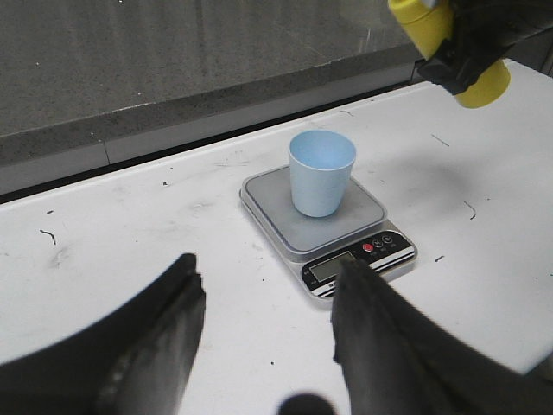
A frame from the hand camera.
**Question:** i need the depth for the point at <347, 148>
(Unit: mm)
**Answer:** 478

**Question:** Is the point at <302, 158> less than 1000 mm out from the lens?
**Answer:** yes

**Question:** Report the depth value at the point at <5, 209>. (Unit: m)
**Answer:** 0.551

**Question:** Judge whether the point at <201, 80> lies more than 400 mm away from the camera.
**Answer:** yes

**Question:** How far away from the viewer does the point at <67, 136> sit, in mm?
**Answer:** 550

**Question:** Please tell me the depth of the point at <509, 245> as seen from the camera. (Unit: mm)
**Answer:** 529

